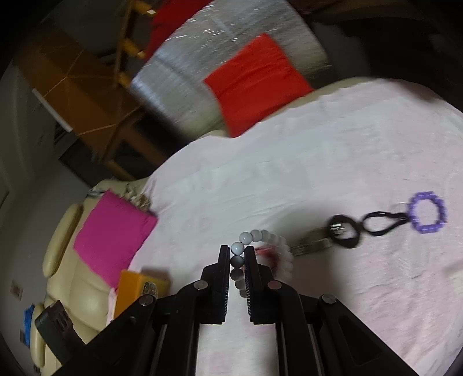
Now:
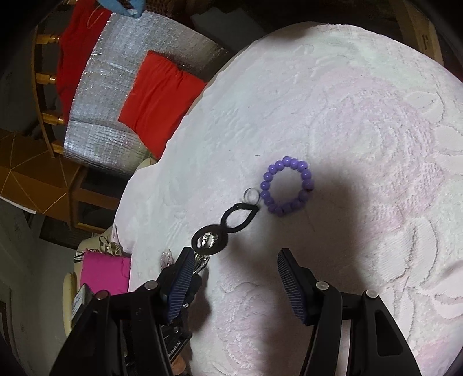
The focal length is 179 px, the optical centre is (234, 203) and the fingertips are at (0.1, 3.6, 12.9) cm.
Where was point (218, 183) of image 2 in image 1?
[359, 185]
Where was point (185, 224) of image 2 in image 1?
[303, 209]
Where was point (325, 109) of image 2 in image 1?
[453, 171]
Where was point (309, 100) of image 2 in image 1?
[444, 159]
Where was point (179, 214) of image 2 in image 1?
[292, 196]
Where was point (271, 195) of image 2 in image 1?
[415, 215]
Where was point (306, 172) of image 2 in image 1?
[444, 209]
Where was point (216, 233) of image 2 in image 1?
[354, 228]
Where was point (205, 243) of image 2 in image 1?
[342, 233]
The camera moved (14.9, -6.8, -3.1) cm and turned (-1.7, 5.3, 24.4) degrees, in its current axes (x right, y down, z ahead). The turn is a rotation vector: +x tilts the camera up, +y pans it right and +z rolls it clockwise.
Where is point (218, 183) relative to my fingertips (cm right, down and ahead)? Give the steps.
Same point in image 1: (359, 185)
Lens distortion: too large to triangulate
Depth by eye ≈ 24.4 cm
Right of the camera = (x - centre x) × depth / focal length = (218 - 234) × 24.4 / 179 = -2.2 cm
Down from the camera = (y - centre y) × depth / focal length = (183 - 203) × 24.4 / 179 = -2.7 cm
From the fingertips = (right, down, depth) - fingertips = (-2.2, -2.7, 24.4) - (0.1, 3.6, 12.9) = (-2.3, -6.3, 11.5) cm
Between the fingers? no
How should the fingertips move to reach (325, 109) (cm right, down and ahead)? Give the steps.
Same point in image 1: (453, 171)
Lens distortion: too large to triangulate
Depth by eye ≈ 13.9 cm
Right of the camera ≈ 8.9 cm
Down from the camera ≈ -9.2 cm
From the fingertips = (right, down, depth) - fingertips = (8.9, -9.2, 13.9) - (0.1, 3.6, 12.9) = (8.8, -12.8, 1.0) cm
Between the fingers? no
